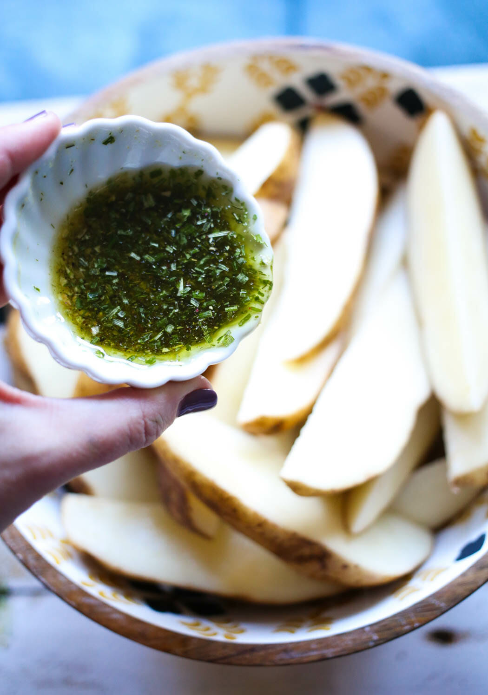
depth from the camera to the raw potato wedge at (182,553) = 340 mm.
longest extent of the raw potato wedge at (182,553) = 110 mm.
